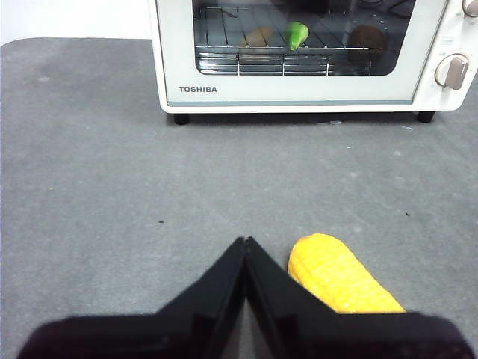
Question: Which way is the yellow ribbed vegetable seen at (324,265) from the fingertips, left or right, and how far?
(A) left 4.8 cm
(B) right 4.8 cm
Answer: (B) right 4.8 cm

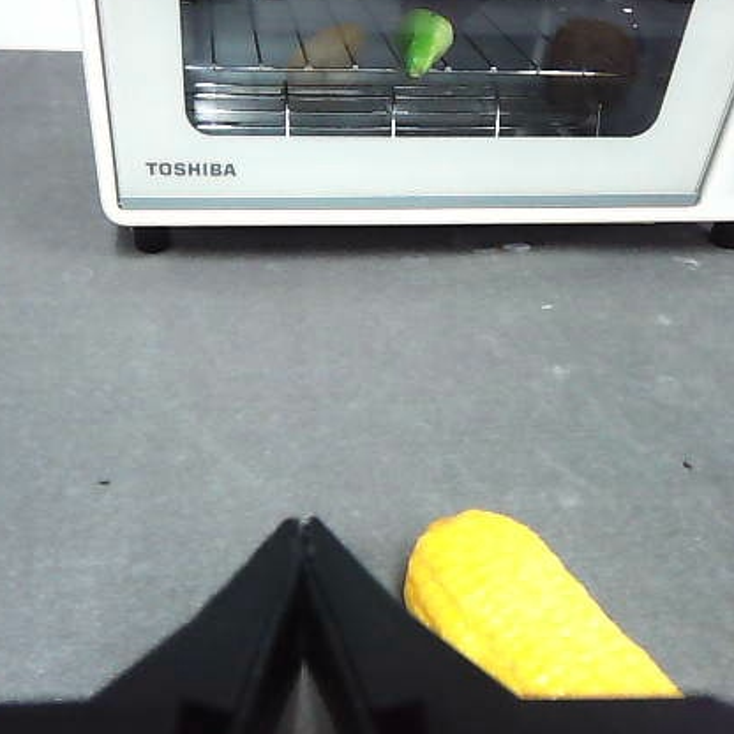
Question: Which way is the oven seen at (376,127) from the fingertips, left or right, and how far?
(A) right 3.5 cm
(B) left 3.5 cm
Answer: (A) right 3.5 cm

